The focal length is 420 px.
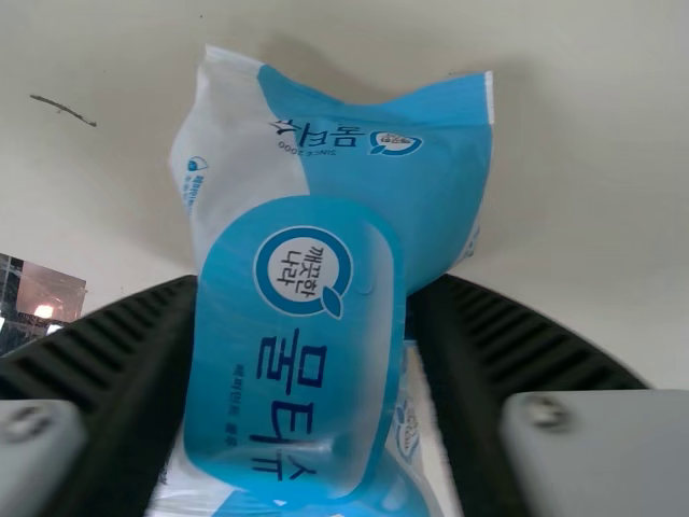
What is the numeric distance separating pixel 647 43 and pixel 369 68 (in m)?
0.096

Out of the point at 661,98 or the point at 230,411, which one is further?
the point at 661,98

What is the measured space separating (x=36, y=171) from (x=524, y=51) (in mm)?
177

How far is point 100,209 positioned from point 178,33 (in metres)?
0.067

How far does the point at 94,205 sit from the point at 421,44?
0.129 meters

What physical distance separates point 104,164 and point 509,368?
14.6 centimetres

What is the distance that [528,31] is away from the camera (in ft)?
0.469

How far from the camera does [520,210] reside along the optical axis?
153mm

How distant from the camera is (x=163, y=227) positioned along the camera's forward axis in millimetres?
153

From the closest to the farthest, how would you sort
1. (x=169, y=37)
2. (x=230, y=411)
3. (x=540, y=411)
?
(x=540, y=411) < (x=230, y=411) < (x=169, y=37)

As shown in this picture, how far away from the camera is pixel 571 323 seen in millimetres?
161

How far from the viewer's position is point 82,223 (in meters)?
0.152

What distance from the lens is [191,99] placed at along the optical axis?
5.72 inches

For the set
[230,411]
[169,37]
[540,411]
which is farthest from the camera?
[169,37]

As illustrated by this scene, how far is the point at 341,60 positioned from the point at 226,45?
39mm

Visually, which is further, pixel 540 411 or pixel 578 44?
pixel 578 44

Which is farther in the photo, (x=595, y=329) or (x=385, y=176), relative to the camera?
(x=595, y=329)

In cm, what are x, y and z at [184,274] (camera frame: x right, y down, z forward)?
(-5.9, 0.6, 15.6)

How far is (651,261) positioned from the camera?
0.514 feet

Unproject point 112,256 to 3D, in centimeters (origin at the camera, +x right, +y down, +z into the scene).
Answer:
(-8.6, 0.0, 15.4)

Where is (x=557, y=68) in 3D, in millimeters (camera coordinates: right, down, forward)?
(73, -66, 145)

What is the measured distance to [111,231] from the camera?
15.3 cm

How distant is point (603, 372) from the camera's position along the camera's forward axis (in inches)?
2.94
